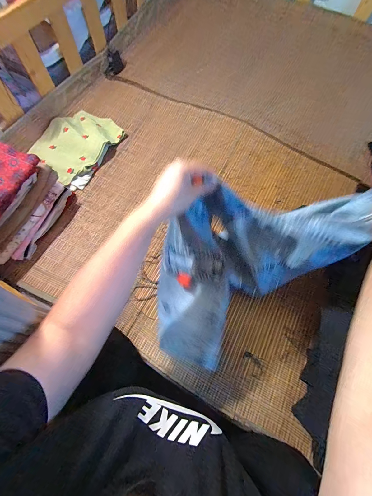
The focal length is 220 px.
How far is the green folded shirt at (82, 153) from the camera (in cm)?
69.0
